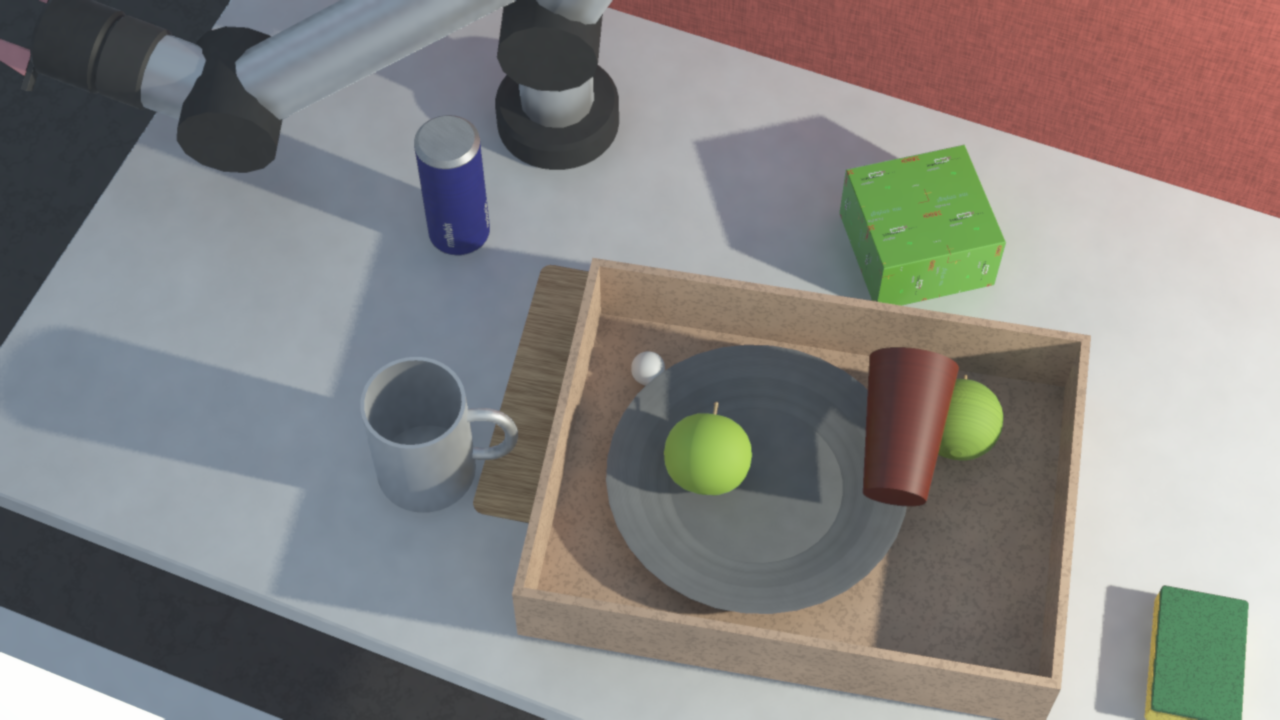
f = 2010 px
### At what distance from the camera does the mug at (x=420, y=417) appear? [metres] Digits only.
1.61

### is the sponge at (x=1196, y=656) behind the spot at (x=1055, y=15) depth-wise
no

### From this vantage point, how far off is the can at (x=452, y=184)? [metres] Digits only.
1.62

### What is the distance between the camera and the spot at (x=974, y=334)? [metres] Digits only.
1.60

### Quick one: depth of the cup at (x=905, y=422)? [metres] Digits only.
1.50

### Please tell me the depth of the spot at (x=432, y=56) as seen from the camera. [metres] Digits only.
1.82

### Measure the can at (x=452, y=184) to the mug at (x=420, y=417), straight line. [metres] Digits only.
0.19

